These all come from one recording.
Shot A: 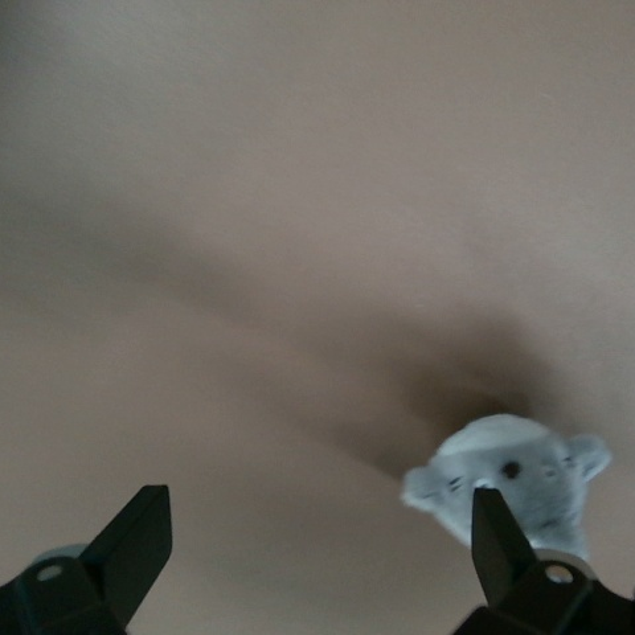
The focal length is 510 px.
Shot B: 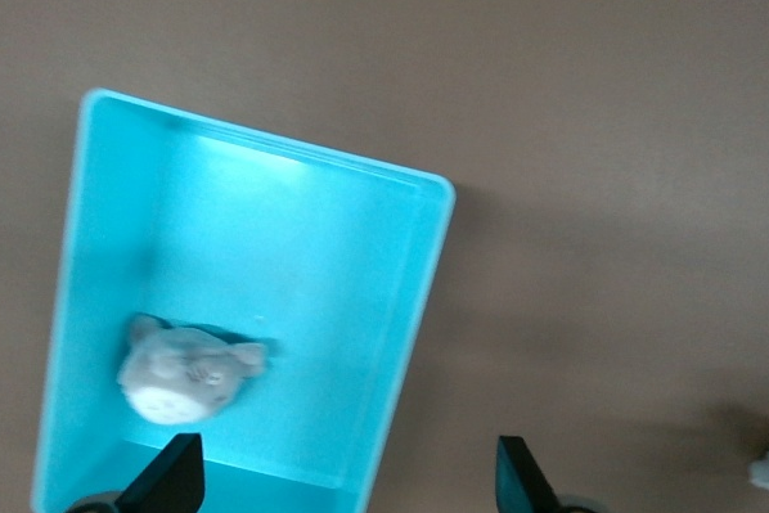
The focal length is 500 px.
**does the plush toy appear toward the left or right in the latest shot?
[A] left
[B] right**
A

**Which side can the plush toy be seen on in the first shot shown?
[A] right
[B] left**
A

